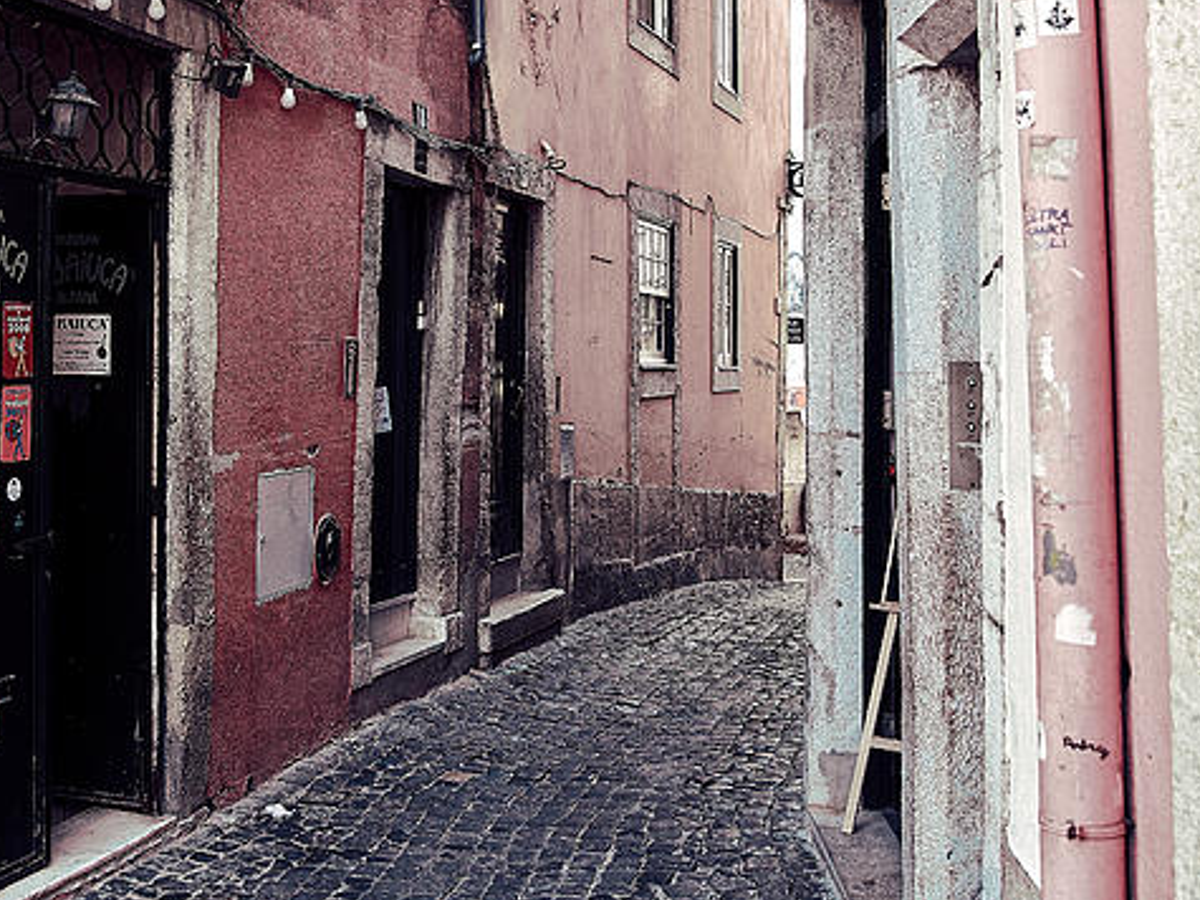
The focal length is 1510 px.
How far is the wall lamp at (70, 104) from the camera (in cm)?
503.5
